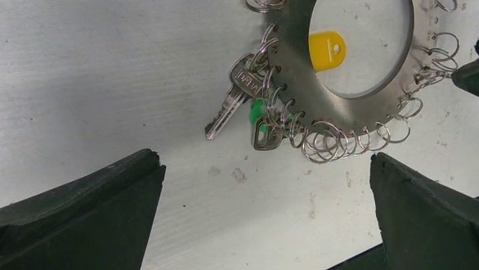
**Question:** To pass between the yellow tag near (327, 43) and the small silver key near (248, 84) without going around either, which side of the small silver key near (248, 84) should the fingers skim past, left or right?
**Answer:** right

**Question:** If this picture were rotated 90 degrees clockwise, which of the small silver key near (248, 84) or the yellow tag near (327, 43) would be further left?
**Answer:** the small silver key

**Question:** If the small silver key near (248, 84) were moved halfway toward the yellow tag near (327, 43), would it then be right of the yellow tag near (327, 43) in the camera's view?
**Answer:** no

